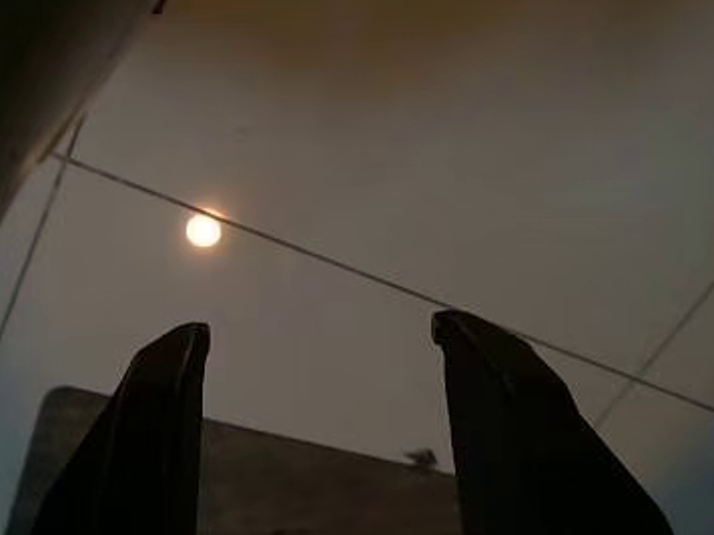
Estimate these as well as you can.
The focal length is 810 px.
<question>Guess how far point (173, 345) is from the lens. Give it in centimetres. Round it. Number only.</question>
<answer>10</answer>
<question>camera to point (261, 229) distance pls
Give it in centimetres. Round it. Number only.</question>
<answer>68</answer>
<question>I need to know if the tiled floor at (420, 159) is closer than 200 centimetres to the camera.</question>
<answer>Yes</answer>
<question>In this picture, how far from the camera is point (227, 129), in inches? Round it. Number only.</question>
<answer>25</answer>
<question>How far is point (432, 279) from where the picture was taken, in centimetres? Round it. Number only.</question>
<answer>72</answer>
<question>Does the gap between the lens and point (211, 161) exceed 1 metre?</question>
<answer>No</answer>
